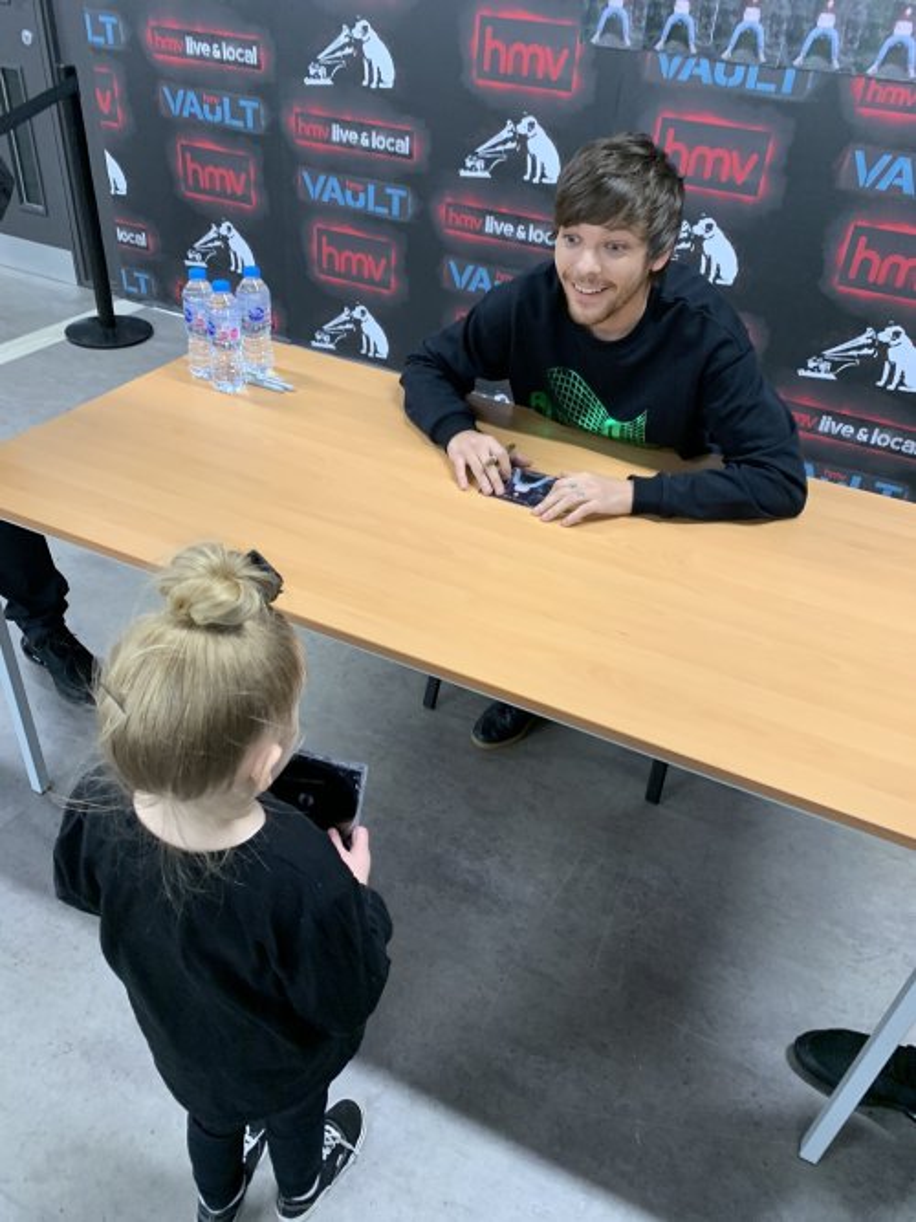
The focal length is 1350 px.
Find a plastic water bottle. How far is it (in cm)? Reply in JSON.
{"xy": [226, 339], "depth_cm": 230.5}
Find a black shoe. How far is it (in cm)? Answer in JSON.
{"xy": [63, 662], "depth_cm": 255.0}
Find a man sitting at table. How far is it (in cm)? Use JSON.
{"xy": [610, 365], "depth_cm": 219.0}
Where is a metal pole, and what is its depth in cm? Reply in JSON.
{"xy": [92, 233], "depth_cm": 383.4}
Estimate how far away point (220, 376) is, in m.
2.344
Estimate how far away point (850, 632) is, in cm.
185.4
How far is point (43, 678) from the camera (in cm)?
264.7
